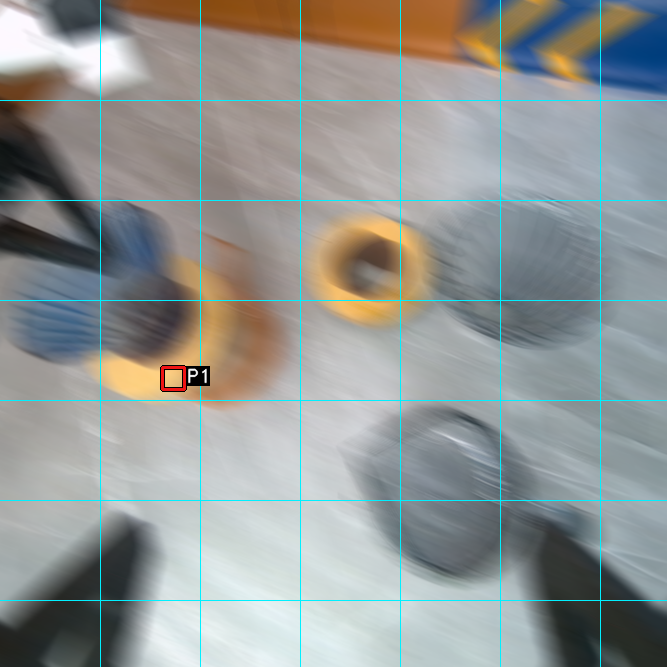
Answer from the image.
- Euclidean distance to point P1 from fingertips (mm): 186
